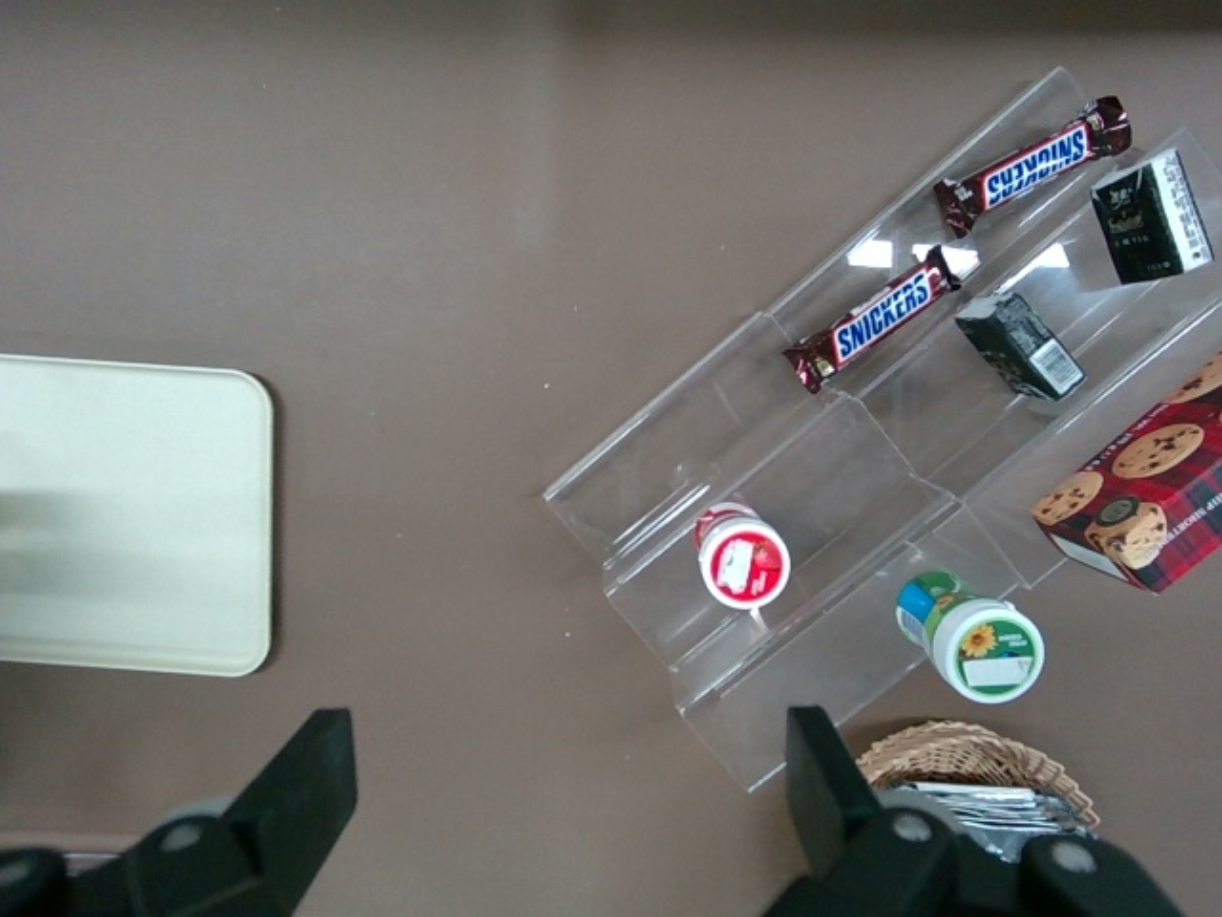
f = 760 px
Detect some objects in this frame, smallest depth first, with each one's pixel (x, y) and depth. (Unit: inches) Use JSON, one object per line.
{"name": "white cup with green label", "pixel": [988, 650], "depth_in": 14.9}
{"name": "white cup with red lid", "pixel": [745, 564], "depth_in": 16.3}
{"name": "chocolate candy bar", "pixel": [1005, 329], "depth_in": 19.0}
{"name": "chocolate candy bar", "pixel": [823, 354], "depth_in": 20.6}
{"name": "wicker basket", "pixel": [936, 751], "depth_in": 23.4}
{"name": "clear plastic organizer", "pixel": [915, 459], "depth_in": 23.5}

